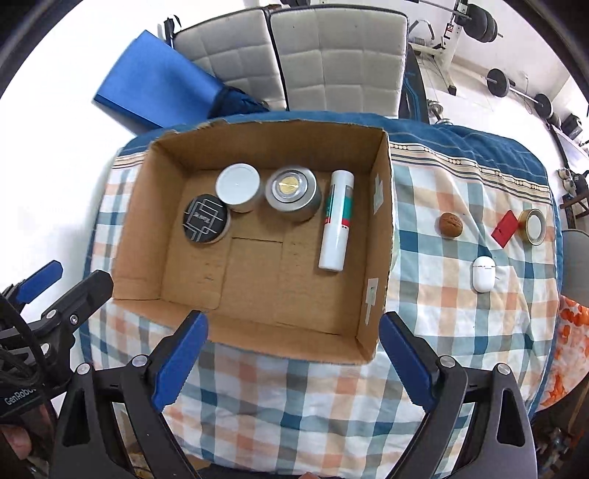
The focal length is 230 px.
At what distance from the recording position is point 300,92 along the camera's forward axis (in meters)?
0.617

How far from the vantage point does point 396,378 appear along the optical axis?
25.8cm

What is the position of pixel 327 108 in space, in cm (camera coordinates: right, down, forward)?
(12.2, -49.3, 67.3)

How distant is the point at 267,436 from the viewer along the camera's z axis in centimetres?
26.4

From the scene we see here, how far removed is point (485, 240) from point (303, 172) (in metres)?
0.304

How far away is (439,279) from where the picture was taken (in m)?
0.274

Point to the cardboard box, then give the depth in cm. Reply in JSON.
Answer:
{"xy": [379, 235], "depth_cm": 24.0}

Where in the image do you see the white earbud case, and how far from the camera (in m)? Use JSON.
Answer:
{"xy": [483, 273], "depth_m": 0.246}

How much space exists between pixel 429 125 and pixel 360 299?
1.083 feet

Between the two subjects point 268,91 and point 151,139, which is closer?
point 151,139

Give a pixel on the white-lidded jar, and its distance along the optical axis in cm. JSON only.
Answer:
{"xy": [238, 186], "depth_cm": 30.4}

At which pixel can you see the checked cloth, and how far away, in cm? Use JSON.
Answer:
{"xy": [423, 294], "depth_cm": 27.4}

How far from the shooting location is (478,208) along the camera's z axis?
269 millimetres

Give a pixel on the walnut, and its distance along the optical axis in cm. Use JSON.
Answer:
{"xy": [451, 224], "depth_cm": 26.7}

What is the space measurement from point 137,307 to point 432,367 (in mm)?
310

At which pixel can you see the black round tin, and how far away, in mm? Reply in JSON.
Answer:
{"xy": [205, 217], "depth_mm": 311}

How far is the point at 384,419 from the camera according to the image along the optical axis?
0.803 feet

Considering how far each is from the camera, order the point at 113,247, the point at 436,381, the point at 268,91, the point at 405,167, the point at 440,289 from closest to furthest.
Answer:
the point at 436,381
the point at 440,289
the point at 405,167
the point at 113,247
the point at 268,91

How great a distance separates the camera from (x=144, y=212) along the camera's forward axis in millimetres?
281

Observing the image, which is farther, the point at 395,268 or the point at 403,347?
the point at 395,268

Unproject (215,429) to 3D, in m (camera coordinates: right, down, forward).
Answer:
(-0.132, 0.306, 0.279)

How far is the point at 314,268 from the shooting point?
304mm

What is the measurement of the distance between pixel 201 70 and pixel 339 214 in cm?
77.4
